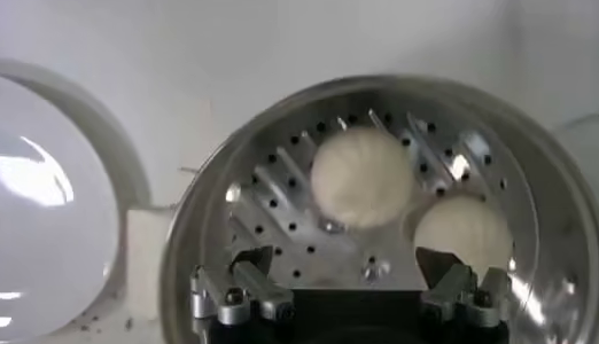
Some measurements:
- pixel <121, 260> camera distance: 47.7 cm
- pixel <561, 119> farther than pixel <272, 181> by: 13.1 cm
- sensor-to-pixel <581, 5> distance: 40.6 cm
- pixel <72, 157> distance from viewpoint: 43.8 cm
